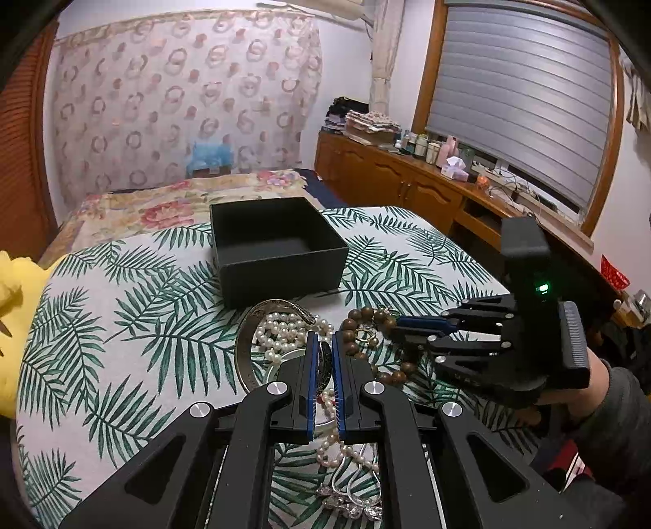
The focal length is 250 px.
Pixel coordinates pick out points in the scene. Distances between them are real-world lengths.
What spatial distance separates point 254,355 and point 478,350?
17.8 centimetres

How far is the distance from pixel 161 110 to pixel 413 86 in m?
1.977

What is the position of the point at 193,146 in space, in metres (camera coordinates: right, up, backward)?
(-1.043, 1.037, -1.593)

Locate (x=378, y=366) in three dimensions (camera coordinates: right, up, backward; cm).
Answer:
(4.8, -8.0, -21.2)

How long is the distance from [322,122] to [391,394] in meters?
2.422

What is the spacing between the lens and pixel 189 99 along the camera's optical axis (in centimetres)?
132.5

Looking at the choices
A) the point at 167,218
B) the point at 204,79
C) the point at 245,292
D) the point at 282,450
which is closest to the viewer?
the point at 282,450

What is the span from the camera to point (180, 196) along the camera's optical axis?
3.448 feet

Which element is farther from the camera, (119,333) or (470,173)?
(470,173)

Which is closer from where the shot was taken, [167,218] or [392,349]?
[392,349]

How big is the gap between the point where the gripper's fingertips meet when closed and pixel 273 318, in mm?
103

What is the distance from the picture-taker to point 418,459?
0.047m

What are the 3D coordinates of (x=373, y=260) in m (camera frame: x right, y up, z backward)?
(0.066, 0.023, -0.339)

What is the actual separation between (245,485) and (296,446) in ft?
0.425

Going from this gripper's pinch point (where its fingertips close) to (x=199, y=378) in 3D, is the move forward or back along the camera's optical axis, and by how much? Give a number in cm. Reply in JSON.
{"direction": "forward", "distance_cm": 4.1}

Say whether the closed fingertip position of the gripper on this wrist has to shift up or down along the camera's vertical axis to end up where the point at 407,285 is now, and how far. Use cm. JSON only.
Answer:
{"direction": "up", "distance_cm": 2.4}

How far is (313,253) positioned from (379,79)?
86.88 inches

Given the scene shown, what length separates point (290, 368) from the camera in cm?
9.5

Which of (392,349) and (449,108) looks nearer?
(392,349)

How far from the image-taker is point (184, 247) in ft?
0.965

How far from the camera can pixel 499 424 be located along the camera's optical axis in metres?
0.167

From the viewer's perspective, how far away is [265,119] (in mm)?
1729

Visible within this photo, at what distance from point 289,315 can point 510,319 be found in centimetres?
19.7

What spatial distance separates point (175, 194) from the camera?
3.474 feet

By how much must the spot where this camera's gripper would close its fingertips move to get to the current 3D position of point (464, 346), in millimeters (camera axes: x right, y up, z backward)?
(102, -16, -28)

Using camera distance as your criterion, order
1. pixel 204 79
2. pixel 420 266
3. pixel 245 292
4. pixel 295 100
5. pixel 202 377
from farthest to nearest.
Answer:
1. pixel 295 100
2. pixel 204 79
3. pixel 420 266
4. pixel 245 292
5. pixel 202 377

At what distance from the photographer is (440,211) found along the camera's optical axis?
125.2 cm
